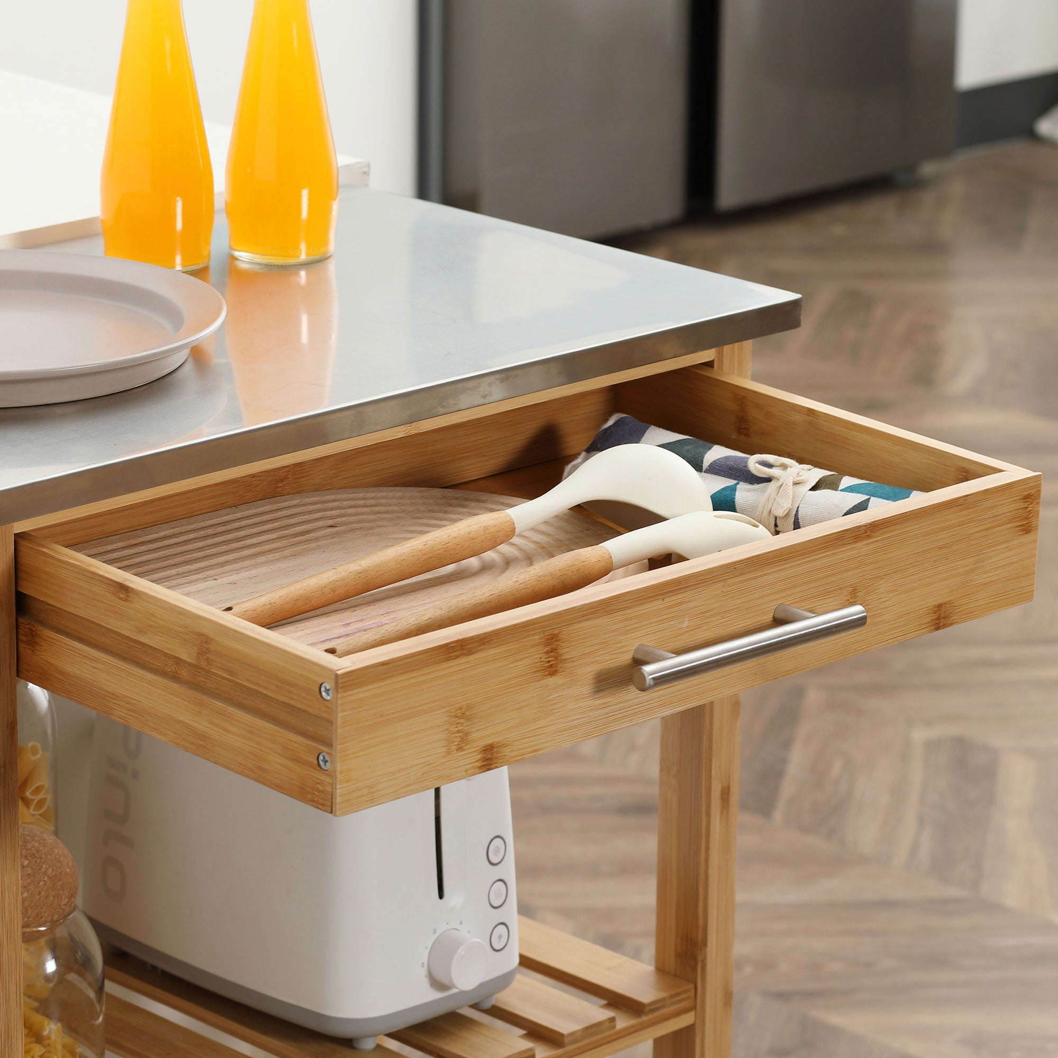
Measured end to end, the white toaster is approximately 0.3 m.
